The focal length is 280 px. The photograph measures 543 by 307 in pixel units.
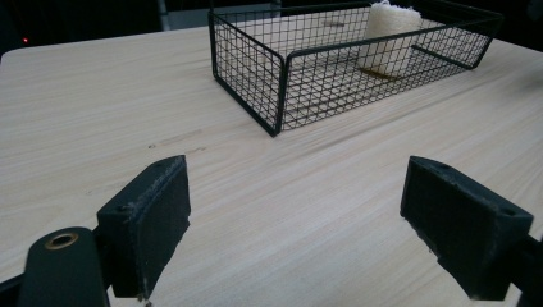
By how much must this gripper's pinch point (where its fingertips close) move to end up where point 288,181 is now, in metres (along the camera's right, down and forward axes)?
(0.005, 0.016, 0.115)

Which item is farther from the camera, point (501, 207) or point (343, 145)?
point (343, 145)

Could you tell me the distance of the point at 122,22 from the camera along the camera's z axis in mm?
1303

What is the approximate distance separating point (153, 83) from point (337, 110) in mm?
229

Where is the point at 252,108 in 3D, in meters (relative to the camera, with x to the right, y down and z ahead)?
(-0.019, -0.048, 0.299)

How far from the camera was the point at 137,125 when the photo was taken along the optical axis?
10.86 inches

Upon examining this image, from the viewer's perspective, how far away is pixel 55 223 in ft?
0.613

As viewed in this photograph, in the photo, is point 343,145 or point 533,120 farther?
point 533,120

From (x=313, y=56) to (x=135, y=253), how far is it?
42.6 cm

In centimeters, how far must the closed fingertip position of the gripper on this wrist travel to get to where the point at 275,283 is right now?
8.7

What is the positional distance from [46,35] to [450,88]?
1490 mm

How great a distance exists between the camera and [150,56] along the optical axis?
40.8cm

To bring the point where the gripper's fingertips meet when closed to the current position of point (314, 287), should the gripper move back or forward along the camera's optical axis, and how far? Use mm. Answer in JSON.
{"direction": "forward", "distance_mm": 49}

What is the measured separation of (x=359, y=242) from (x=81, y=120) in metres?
0.284

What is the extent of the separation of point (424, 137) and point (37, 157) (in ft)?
1.179

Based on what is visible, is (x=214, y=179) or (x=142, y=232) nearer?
(x=142, y=232)

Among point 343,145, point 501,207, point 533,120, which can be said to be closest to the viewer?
point 501,207

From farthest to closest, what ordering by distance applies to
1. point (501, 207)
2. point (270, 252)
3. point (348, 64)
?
point (348, 64) > point (270, 252) > point (501, 207)

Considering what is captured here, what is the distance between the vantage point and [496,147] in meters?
0.274

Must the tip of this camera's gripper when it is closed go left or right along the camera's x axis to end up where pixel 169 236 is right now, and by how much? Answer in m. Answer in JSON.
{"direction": "left", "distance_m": 0.040}

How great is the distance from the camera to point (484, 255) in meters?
0.066

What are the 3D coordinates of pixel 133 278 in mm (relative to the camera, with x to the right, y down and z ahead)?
(-32, 30, 65)

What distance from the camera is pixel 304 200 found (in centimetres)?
21.2

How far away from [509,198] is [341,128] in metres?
0.149

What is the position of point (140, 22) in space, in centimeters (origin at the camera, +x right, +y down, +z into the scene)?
(-63.9, -64.3, 135.3)

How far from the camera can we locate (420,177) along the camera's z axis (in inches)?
3.44

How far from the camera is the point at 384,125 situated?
29.5 centimetres
